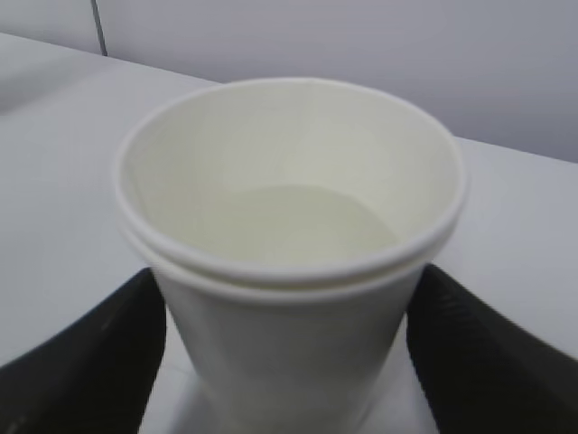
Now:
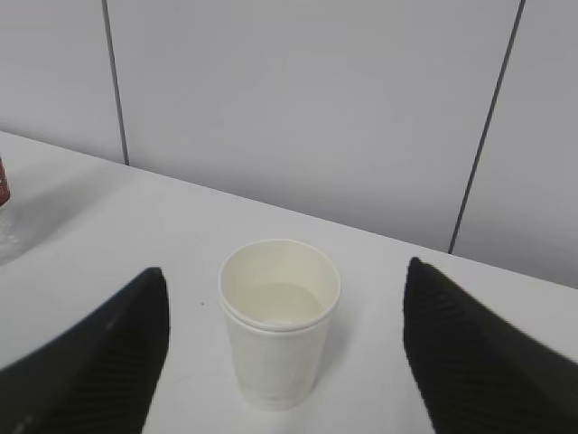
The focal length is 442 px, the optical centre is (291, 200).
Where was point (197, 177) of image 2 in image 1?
[195, 69]
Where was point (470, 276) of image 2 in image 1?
out of view
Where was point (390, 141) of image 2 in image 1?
out of view
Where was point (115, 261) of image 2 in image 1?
[44, 171]
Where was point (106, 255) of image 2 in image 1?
[34, 162]
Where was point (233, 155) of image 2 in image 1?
[243, 27]
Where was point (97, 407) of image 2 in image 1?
on the gripper
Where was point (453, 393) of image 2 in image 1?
on the gripper
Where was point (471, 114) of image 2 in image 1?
out of view
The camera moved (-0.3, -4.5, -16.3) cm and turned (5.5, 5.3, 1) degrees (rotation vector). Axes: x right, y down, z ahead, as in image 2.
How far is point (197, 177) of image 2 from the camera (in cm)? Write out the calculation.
Match in image 1: (195, 69)
Lens distortion: small
Without the rotation = (195, 69) rotated by (-5.5, -5.3, -1) degrees = (152, 113)
Disparity in y = 113 − 177 = -64 px
Pixels from centre = 113 − 200 = -87 px
Depth = (focal length × move down − pixels from centre × move ahead) / disparity = (442 × (-4.5) − (-87) × (-16.3)) / (-64) = (-1989 − 1418.1) / (-64) = -3407.1 / (-64) = 53.2 cm
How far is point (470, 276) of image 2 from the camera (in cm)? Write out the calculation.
Match in image 1: out of view, so can't triangulate
Estimated depth ≈ 39.2 cm
